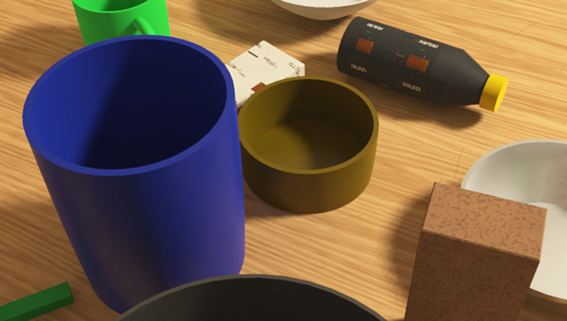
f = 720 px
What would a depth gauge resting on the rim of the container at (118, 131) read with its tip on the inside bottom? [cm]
14.3 centimetres
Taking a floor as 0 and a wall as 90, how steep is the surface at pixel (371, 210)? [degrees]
0 degrees
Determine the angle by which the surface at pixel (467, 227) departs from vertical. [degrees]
90 degrees
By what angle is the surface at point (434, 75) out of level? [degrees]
54 degrees
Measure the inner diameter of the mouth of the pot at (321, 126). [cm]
10.1 centimetres
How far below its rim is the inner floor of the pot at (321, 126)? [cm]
4.4 centimetres
